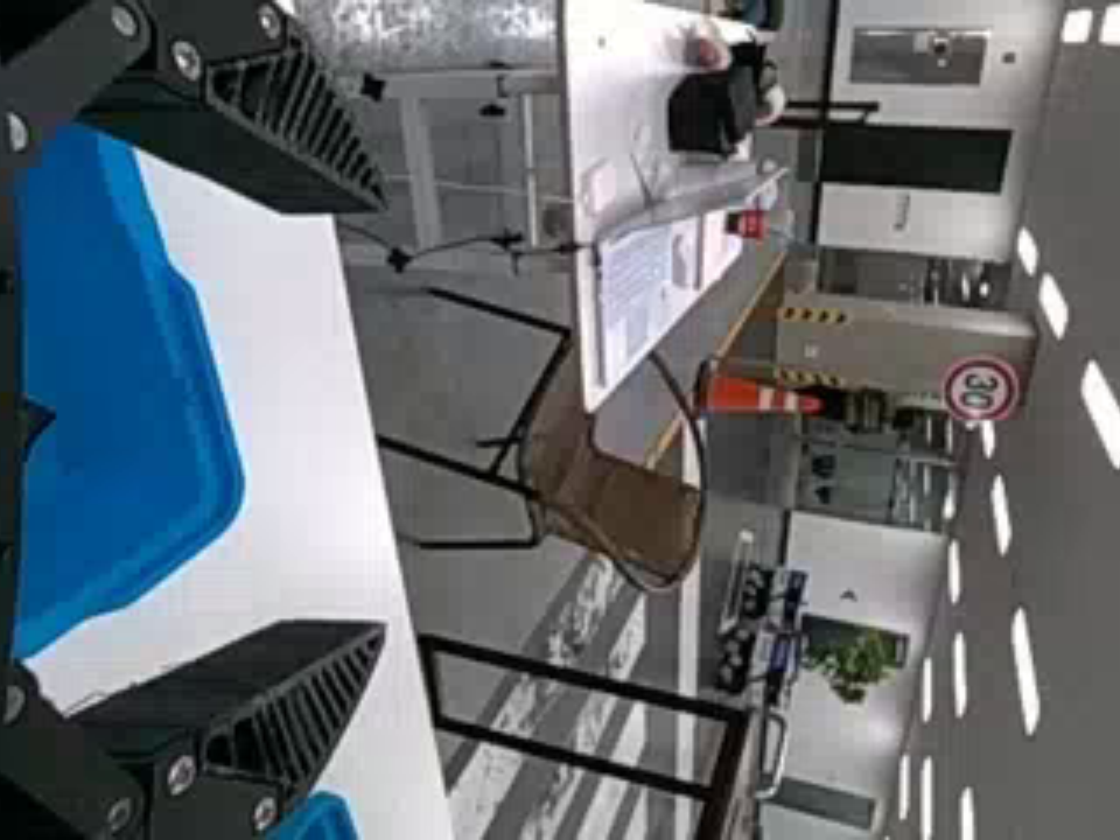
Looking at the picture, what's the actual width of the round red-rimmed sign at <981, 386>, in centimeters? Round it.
~46 centimeters

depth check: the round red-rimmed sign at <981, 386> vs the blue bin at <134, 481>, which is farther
the round red-rimmed sign

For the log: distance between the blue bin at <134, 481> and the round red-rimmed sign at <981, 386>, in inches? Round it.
~194 inches

